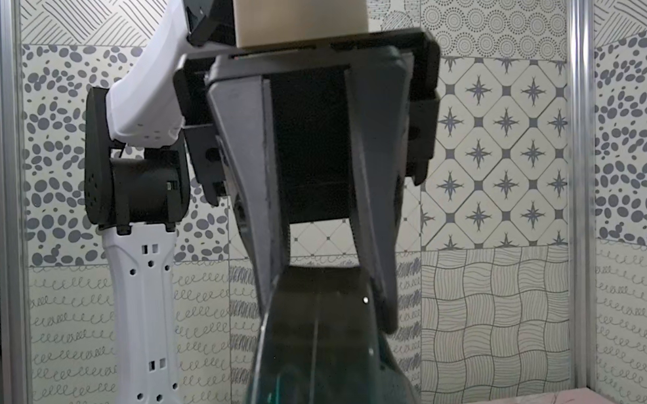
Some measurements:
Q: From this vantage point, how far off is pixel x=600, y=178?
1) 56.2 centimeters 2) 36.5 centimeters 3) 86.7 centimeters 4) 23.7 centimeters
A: 3
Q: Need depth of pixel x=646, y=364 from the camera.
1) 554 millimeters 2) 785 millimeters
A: 2
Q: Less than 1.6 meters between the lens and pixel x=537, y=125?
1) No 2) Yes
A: 2
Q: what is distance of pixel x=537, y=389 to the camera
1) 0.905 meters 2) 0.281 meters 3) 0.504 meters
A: 1
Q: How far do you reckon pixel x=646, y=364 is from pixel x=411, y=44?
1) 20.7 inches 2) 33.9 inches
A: 2
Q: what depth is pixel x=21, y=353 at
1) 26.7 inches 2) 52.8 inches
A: 1
